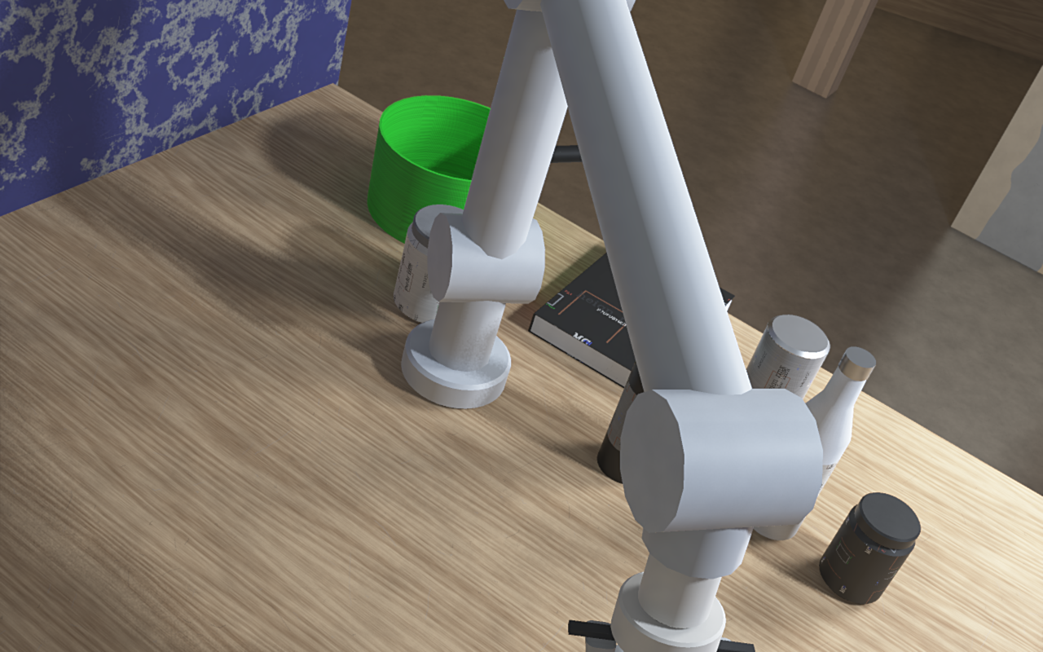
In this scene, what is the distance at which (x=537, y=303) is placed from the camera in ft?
4.72

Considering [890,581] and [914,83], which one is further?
[914,83]

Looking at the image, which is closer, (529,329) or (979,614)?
(979,614)

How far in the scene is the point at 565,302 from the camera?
140.5 centimetres

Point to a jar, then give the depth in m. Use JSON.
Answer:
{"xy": [869, 548], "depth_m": 1.131}

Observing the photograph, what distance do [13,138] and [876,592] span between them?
102.5 cm

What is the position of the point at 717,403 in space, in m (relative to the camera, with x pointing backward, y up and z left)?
(-0.726, -0.048, -0.121)

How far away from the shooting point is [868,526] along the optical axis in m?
1.13

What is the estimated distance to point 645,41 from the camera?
375.2 centimetres

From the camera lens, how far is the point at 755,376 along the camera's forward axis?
4.423 ft

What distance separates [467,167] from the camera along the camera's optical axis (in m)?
1.60

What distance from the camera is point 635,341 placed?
792mm

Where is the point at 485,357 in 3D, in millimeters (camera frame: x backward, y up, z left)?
(-1257, -34, 39)

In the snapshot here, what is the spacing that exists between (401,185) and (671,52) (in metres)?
2.50

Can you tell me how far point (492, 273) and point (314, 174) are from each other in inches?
18.45

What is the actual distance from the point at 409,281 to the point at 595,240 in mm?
346

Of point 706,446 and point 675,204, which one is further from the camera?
point 675,204

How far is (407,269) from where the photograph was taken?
1323mm
